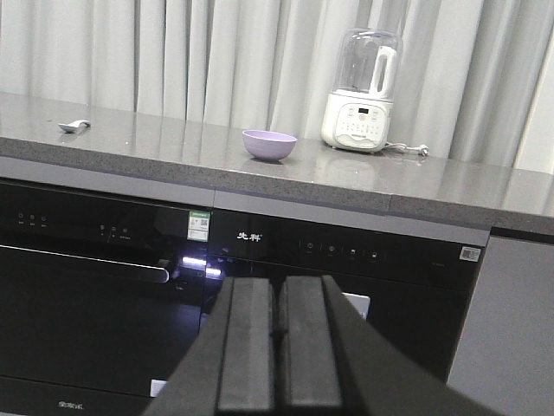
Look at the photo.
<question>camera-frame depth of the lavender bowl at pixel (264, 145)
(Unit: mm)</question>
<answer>~986mm</answer>
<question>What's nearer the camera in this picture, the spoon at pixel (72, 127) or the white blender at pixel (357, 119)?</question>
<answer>The spoon</answer>
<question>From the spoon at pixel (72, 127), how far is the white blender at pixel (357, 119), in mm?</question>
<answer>~778mm</answer>
